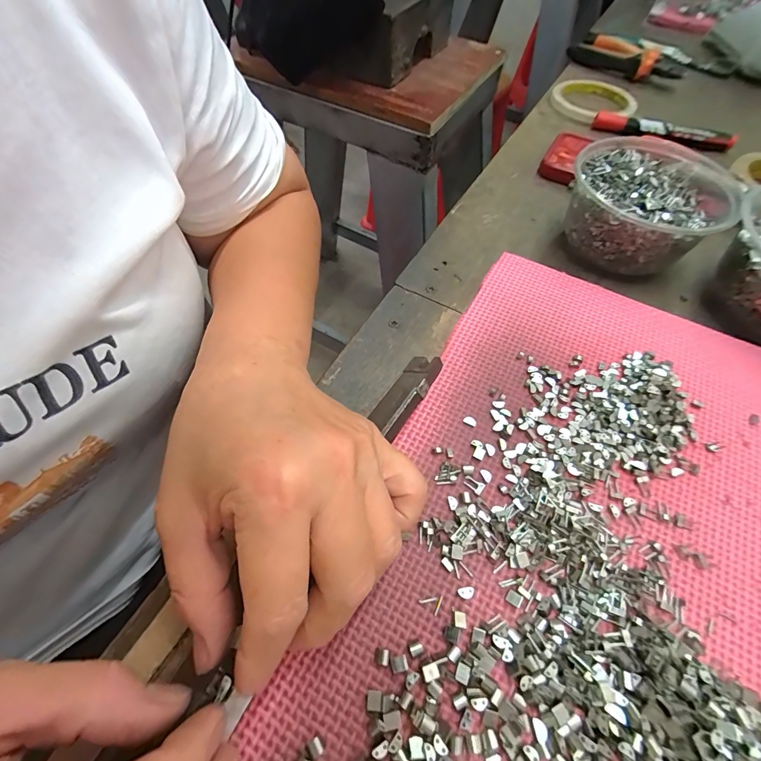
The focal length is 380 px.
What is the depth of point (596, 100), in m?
0.47
